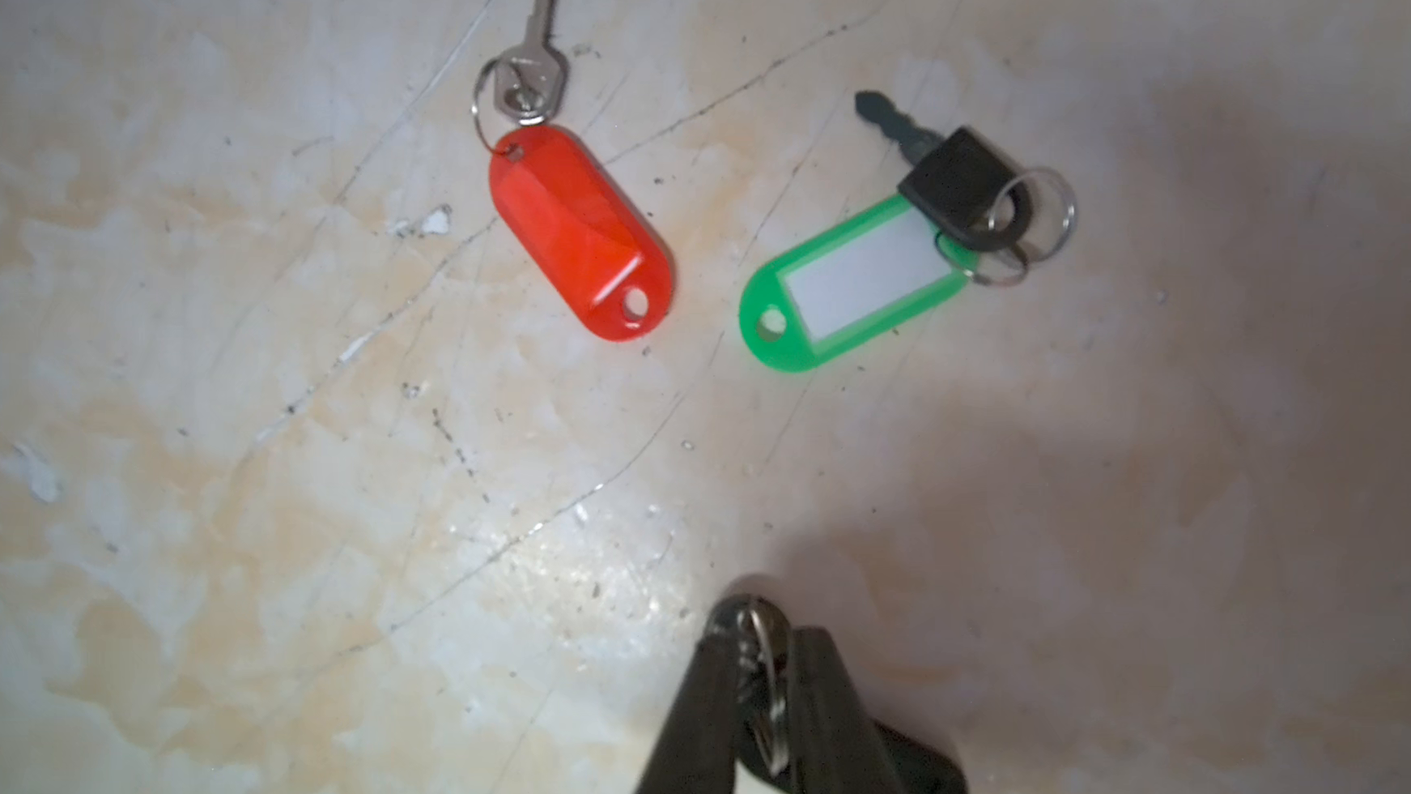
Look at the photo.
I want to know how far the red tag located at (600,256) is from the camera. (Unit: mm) Close to 113mm.
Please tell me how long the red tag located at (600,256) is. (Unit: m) Around 0.050m, longest side.
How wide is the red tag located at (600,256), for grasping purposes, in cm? That'd be about 2.2cm.
